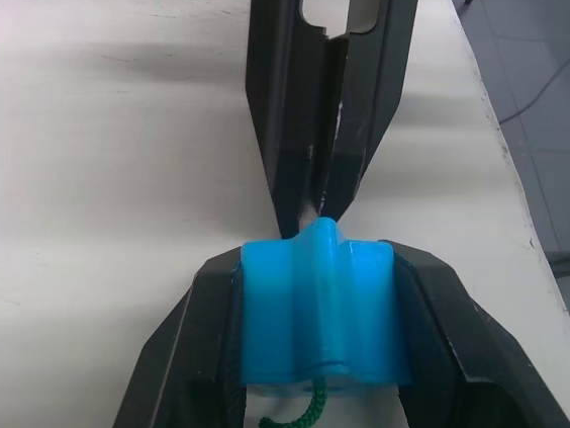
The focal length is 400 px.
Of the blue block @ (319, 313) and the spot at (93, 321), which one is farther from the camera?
Probably the spot at (93, 321).
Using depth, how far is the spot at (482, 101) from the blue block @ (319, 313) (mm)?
Estimated: 103mm.
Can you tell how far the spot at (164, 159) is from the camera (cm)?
It's roughly 11.1cm from the lens.
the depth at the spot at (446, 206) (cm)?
Around 11.3cm.
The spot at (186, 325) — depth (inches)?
2.5in.
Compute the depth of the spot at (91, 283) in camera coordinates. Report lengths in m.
0.095m from the camera.
